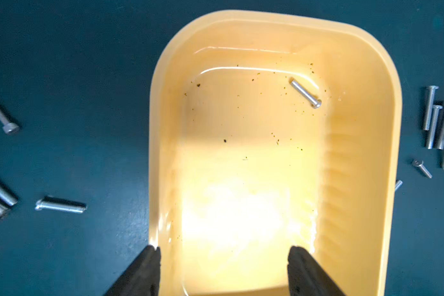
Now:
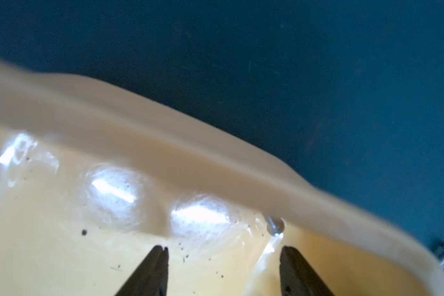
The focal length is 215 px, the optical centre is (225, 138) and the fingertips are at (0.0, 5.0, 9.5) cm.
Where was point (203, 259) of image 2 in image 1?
[287, 139]
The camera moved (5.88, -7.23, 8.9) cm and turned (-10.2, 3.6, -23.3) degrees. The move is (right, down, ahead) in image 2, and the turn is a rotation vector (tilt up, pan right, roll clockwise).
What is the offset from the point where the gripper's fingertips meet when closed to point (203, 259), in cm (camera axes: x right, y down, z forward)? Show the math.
Same point in image 1: (287, 139)
Lens distortion: small
Corrected for the turn = (287, 139) rotated by (10.2, -3.6, 23.3) degrees = (275, 123)
Shift in y = 123 − 259 = -136 px
Pixels from centre = 123 − 138 = -15 px
Depth = (focal length × move down − pixels from centre × move ahead) ÷ shift = (215 × (-7.23) − (-15) × 8.9) ÷ (-136) = (-1554.45 − (-133.5)) ÷ (-136) = -1420.95 ÷ (-136) = 10.4 cm
Right of the camera ≈ -1.0 cm
Down from the camera ≈ 5.5 cm
Offset = (right, down, depth) − fingertips = (-1.0, 5.5, 10.4) − (0.0, 5.0, 9.5) = (-1.0, 0.5, 0.9) cm
Between the fingers? maybe
